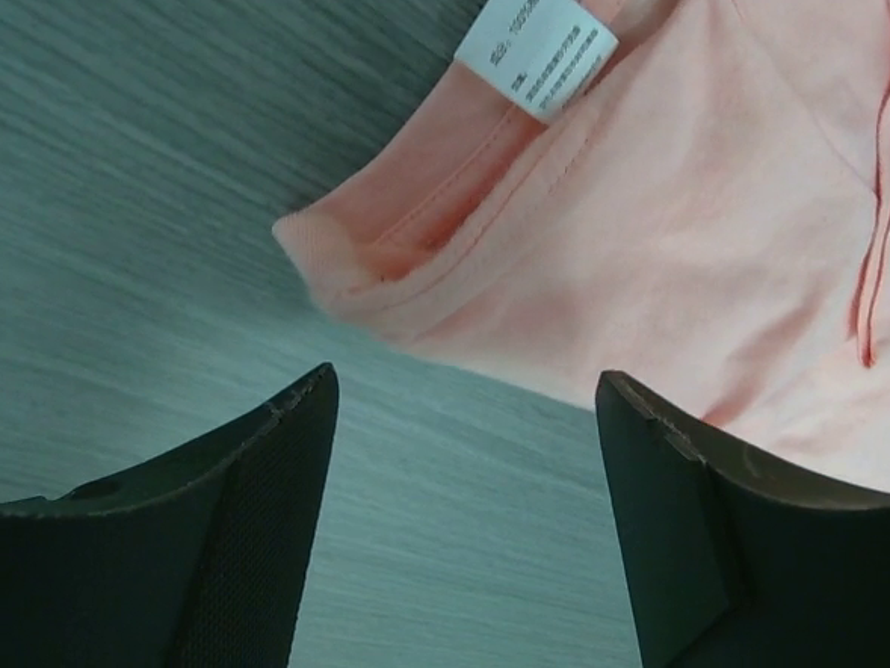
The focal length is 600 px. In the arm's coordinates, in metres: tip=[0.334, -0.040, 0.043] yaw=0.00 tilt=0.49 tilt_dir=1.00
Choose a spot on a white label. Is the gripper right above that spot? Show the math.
White label: pixel (535, 37)
Where the gripper would land: (452, 341)
Offset right in the picture ≈ 0.020 m
Offset up in the picture ≈ 0.078 m
Picture right, in the arm's axes = (cos(yaw), sin(yaw)) = (cos(0.00), sin(0.00)) = (1.000, 0.000)
Picture up, in the arm's axes = (-sin(yaw), cos(yaw)) = (0.000, 1.000)
Move = offset right * picture right + offset up * picture up = 0.020 * (1.000, 0.000) + 0.078 * (0.000, 1.000) = (0.020, 0.078) m
New position = tip + move = (0.334, -0.040) + (0.020, 0.078) = (0.354, 0.038) m
Length of the move = sqrt(0.020^2 + 0.078^2) = 0.081 m
Lined up (within 0.02 m)? 0.081 >= 0.02, so no
